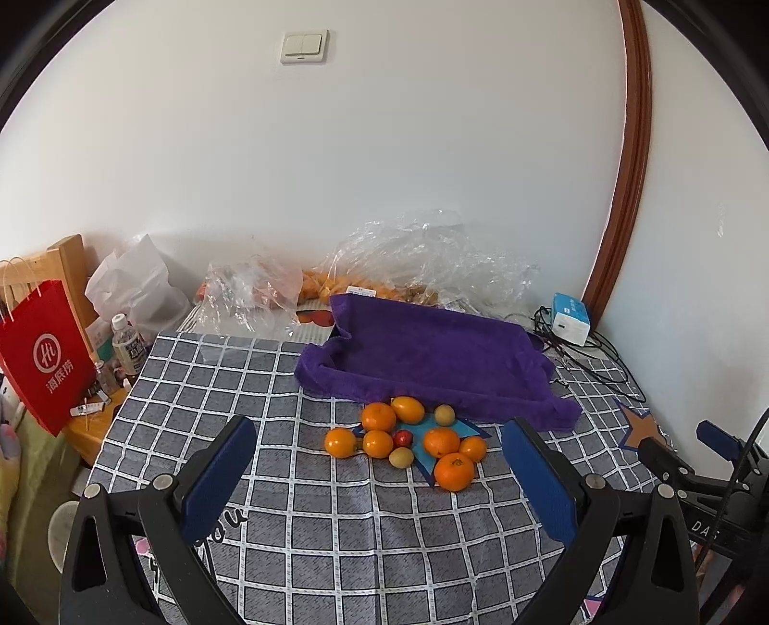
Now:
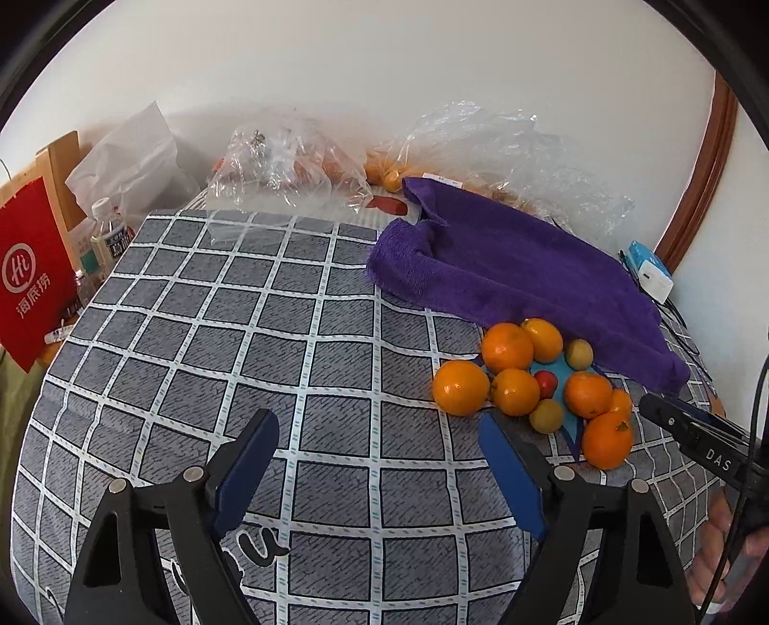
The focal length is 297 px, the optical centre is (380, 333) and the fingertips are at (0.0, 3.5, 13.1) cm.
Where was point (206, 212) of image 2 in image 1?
[197, 336]
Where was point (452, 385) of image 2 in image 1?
[333, 442]
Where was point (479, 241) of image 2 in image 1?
[386, 339]
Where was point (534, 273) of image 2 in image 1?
[427, 357]
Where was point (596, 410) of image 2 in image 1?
[441, 452]
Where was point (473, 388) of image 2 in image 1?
[346, 443]
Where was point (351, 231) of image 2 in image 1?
[290, 347]
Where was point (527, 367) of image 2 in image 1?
[390, 428]
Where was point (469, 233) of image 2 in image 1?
[379, 333]
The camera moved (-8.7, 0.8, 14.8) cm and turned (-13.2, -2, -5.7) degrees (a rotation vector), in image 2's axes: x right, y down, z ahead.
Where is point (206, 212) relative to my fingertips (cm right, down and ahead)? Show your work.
Same point in image 1: (197, 336)
Lens distortion: too large to triangulate
Estimated depth: about 24.0 cm
Right of the camera: about -17.2 cm
Down from the camera: about -12.0 cm
From the fingertips = (right, down, depth) - fingertips = (-17.2, -12.0, 24.0) - (0.0, 3.5, 13.1) = (-17.2, -15.5, 10.9) cm
Would closing now pinch that exact spot? no
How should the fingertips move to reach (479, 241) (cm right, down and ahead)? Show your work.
Same point in image 1: (386, 339)
Lens distortion: too large to triangulate
Estimated depth: about 31.6 cm
Right of the camera: about 11.4 cm
Down from the camera: about -10.6 cm
From the fingertips = (right, down, depth) - fingertips = (11.4, -10.6, 31.6) - (0.0, 3.5, 13.1) = (11.4, -14.1, 18.5) cm
Would closing now pinch that exact spot? no
